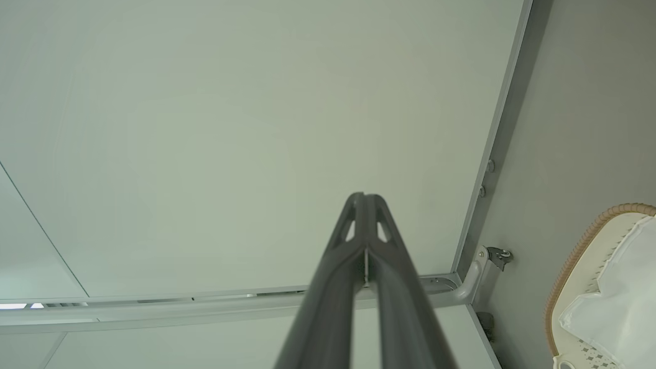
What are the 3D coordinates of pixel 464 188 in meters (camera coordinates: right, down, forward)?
(0.386, 0.013, 0.834)

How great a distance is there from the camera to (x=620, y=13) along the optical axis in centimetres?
44.2

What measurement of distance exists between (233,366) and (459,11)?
0.969 meters

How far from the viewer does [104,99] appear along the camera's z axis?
651mm

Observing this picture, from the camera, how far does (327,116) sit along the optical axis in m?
0.705

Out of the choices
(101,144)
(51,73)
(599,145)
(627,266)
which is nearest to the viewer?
(627,266)

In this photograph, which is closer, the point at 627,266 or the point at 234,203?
the point at 627,266

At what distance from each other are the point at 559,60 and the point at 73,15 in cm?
94.4

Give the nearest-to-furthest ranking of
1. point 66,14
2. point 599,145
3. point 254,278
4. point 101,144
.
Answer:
point 599,145 → point 66,14 → point 101,144 → point 254,278

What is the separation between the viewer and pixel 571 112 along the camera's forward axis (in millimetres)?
562

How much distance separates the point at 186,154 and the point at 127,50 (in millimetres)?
235

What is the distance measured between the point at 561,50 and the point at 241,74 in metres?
0.664

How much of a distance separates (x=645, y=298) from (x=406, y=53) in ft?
1.907

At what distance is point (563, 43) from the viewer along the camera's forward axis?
1.877ft

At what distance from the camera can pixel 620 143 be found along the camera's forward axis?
0.461 m

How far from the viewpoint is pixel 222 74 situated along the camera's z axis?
2.091 ft

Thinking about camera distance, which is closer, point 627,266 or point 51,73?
point 627,266

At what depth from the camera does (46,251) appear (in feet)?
2.816

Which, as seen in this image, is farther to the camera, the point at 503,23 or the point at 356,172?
the point at 356,172

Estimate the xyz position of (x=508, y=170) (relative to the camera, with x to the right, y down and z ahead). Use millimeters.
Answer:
(490, -38, 790)

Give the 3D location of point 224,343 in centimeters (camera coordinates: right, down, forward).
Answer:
(-27.0, 41.9, 83.6)

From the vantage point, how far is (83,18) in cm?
56.8

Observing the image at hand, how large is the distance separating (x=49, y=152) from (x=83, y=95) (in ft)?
0.566
